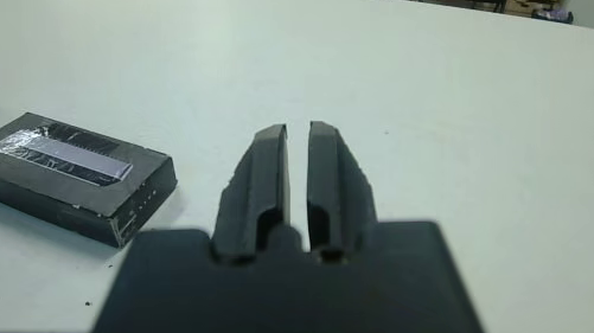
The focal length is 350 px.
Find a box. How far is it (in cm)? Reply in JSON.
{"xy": [64, 175], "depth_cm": 19.9}
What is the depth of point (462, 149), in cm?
28.3
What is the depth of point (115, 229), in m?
0.19
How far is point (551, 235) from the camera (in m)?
0.22
